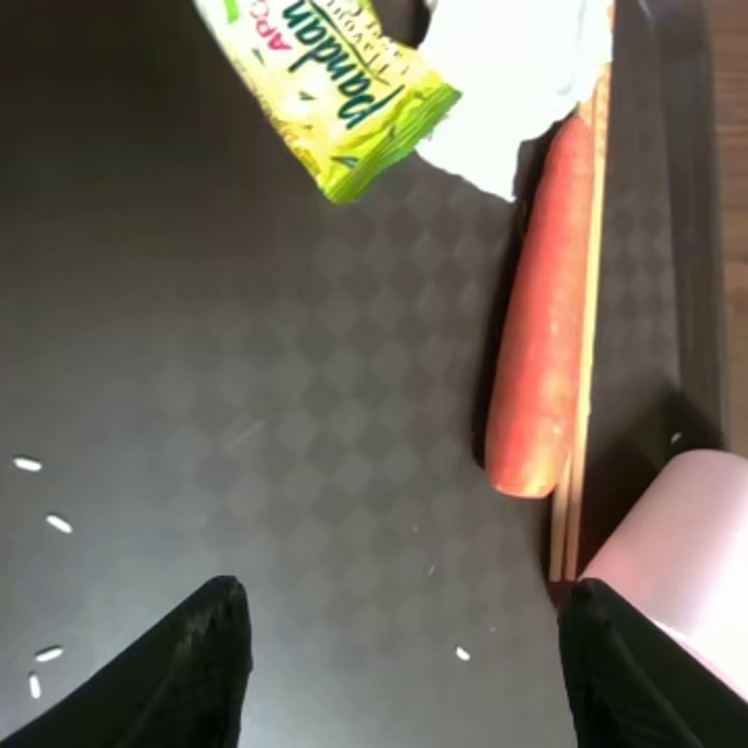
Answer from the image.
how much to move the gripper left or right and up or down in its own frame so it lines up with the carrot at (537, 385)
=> 4.4cm to the right; 3.3cm down.
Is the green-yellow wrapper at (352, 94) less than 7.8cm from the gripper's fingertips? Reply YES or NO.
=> NO.
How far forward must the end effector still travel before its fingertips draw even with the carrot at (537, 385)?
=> 13.6cm.
